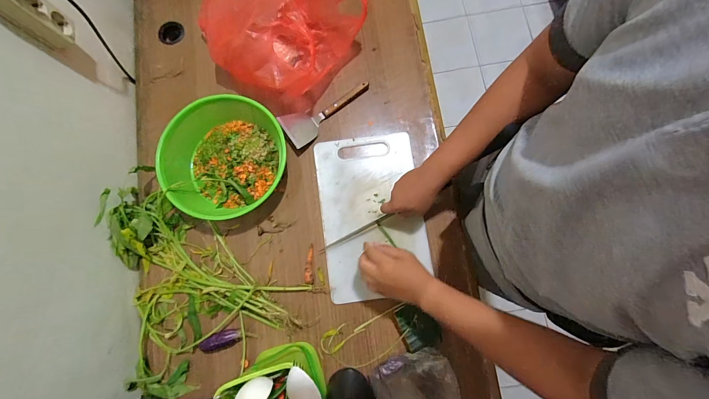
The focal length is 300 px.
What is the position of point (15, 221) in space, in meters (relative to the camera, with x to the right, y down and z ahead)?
(-0.704, 0.046, 0.623)

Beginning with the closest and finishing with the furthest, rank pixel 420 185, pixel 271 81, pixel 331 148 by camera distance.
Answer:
pixel 420 185 → pixel 271 81 → pixel 331 148

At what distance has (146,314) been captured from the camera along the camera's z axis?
0.64m

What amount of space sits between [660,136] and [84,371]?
92.8 centimetres

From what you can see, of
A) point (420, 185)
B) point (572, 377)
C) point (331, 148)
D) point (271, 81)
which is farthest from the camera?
point (331, 148)

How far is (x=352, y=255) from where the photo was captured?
658 millimetres

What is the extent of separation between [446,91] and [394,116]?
3.166 ft

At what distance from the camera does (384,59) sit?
751mm

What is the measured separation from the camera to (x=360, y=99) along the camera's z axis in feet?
2.39

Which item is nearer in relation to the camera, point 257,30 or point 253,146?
point 257,30

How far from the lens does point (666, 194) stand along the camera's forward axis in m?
0.20

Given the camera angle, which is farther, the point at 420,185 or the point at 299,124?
the point at 299,124

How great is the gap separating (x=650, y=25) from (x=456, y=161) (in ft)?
1.02

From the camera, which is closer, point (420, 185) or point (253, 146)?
point (420, 185)

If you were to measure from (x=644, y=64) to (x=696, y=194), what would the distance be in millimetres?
100

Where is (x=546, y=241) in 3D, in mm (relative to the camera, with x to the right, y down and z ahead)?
(205, 45, 320)

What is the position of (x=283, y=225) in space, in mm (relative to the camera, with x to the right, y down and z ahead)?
(-164, 59, 688)

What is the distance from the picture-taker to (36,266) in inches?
24.93

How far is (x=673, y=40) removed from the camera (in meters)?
0.20

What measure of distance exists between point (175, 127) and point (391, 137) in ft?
1.60

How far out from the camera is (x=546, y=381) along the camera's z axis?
35.4 centimetres

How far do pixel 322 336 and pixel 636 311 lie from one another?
1.765ft

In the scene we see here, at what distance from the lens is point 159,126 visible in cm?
77.6
